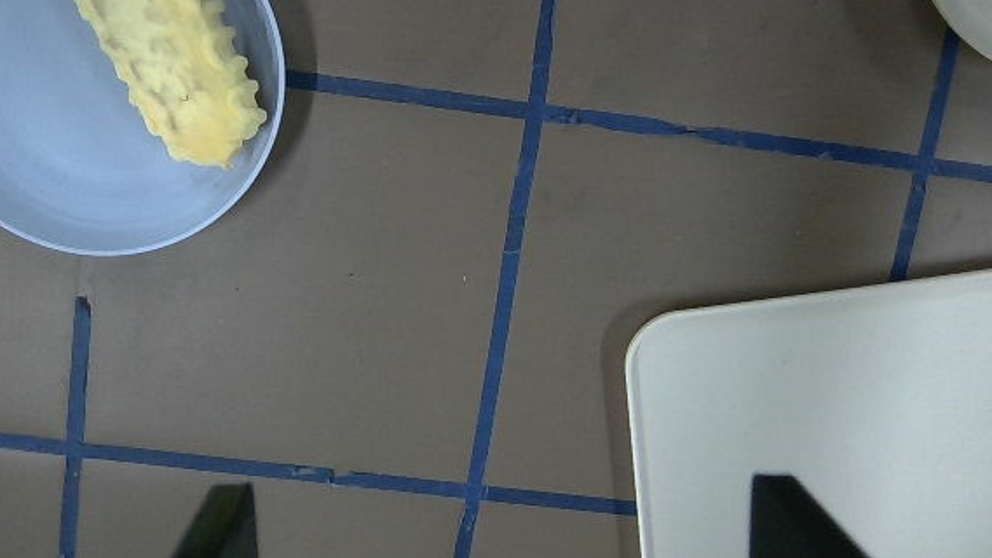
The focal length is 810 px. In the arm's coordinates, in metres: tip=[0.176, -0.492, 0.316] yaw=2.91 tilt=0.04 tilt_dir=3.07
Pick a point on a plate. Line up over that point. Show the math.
Plate: pixel (28, 124)
Where the gripper would land: (436, 246)
Gap right in the image ≈ -0.227 m
Gap up in the image ≈ 0.077 m
Image right, in the arm's axes = (cos(yaw), sin(yaw)) = (cos(2.91), sin(2.91)) = (-0.973, 0.230)
Image up, in the arm's axes = (-sin(yaw), cos(yaw)) = (-0.230, -0.973)
Move = gap right · image right + gap up · image up = -0.227 · (-0.973, 0.230) + 0.077 · (-0.230, -0.973) = (0.203, -0.127) m
Target = tip + move = (0.176, -0.492) + (0.203, -0.127) = (0.379, -0.619) m
Length of the move = √(0.203² + (-0.127)²) = 0.239 m
Lined up already (within 0.02 m)? 0.239 ≥ 0.02, so no
